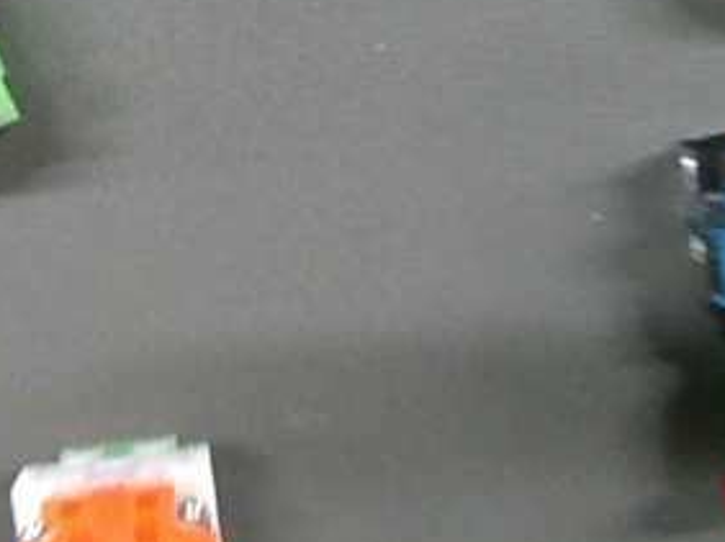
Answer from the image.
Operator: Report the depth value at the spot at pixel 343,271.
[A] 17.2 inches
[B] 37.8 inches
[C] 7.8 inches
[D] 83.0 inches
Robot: [C]
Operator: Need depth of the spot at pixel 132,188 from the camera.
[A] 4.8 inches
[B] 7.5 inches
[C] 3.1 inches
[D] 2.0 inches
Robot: [B]
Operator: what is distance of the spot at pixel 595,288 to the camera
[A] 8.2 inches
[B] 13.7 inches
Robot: [A]
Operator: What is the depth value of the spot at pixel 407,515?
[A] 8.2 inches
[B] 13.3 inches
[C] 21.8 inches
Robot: [A]
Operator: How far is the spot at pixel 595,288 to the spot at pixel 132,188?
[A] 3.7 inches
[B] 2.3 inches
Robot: [A]
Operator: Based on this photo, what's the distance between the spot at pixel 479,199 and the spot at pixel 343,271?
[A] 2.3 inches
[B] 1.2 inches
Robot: [B]
